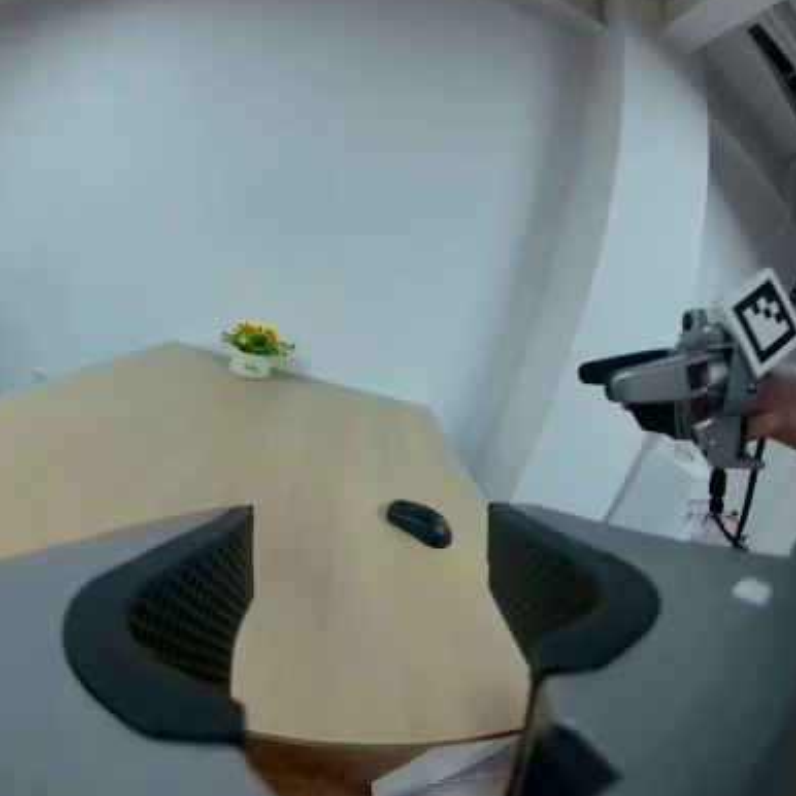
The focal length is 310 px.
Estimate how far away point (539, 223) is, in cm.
107.4
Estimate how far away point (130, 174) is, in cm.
93.4
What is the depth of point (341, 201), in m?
1.021
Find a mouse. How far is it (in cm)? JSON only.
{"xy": [419, 522], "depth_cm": 46.0}
